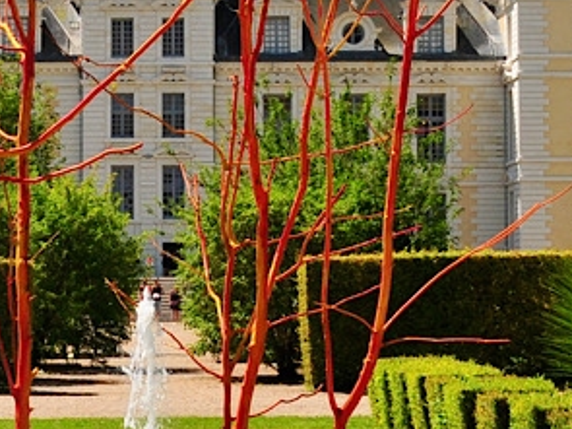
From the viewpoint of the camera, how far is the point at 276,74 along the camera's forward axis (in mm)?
40681

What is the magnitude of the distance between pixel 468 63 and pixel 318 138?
18377 millimetres

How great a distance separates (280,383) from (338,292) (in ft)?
7.20

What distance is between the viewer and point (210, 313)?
2171 centimetres

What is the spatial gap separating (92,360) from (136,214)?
1938 cm

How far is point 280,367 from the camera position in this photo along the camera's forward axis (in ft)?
68.0

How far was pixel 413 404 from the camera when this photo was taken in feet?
37.7

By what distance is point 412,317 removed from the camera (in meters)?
17.8

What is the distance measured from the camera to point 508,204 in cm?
4464

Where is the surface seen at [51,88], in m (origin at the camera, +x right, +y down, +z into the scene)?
(-5.37, -2.88, 41.26)

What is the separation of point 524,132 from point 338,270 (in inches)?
987

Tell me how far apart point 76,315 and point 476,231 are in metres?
24.2

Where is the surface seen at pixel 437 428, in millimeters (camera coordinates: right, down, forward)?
(874, 1244, 10768)

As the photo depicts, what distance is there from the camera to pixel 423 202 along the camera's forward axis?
2409cm

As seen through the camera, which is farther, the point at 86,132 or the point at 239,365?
the point at 86,132

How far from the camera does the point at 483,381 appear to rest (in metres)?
10.2

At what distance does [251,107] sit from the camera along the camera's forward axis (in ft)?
21.6

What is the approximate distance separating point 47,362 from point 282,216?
4369mm

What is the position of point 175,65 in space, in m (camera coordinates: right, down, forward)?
(-2.59, -3.48, 42.26)
